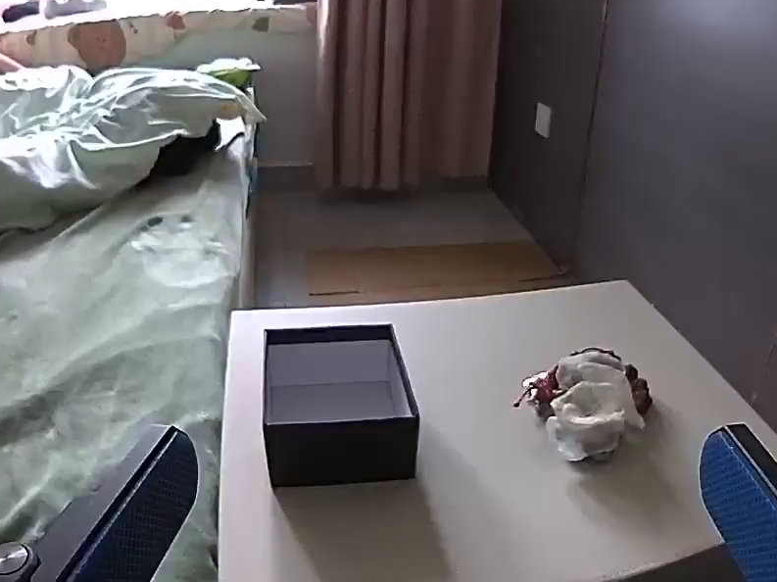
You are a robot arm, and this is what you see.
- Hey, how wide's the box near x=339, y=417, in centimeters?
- In reality, the box near x=339, y=417 is 10.7 cm wide.
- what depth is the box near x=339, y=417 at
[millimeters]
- The range from the camera to the box near x=339, y=417 is 393 mm.
